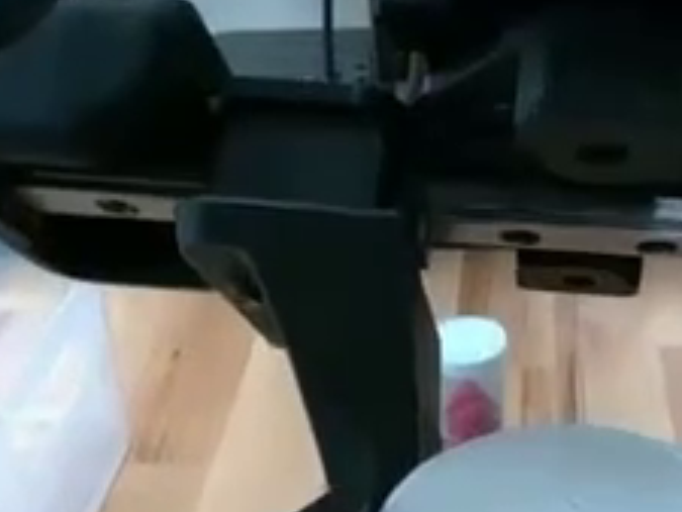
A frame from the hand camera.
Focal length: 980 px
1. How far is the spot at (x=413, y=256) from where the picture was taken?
4.8 in
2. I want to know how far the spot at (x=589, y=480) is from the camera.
4.3 in
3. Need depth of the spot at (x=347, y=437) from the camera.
5.0 in
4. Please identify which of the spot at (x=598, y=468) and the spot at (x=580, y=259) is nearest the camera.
the spot at (x=598, y=468)
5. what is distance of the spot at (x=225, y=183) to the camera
5.1 in
